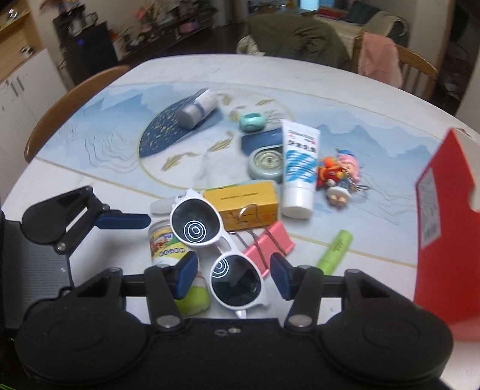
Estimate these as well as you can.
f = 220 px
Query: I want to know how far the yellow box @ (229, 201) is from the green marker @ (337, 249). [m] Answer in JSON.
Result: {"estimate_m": 0.113}
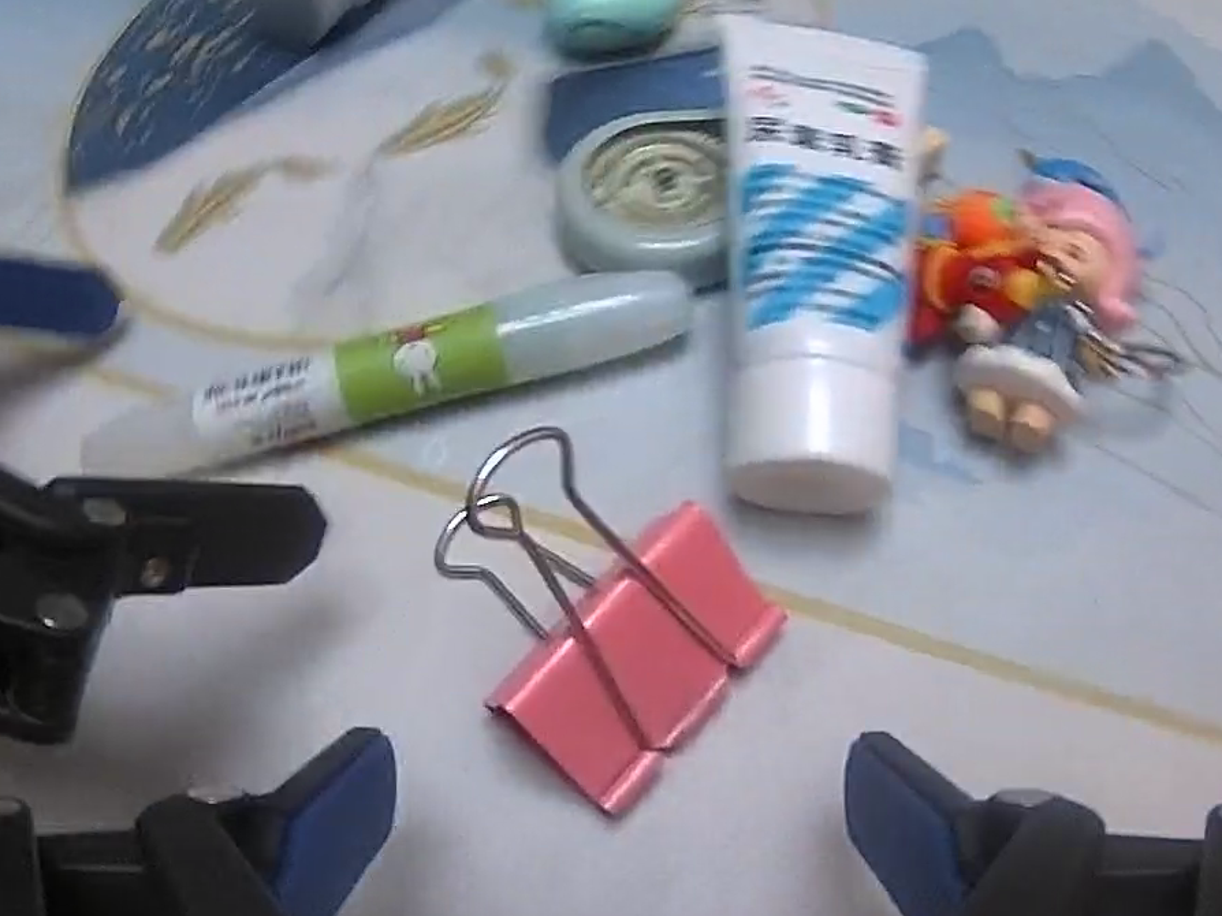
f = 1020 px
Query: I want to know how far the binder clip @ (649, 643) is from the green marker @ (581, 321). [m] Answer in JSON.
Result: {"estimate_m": 0.074}
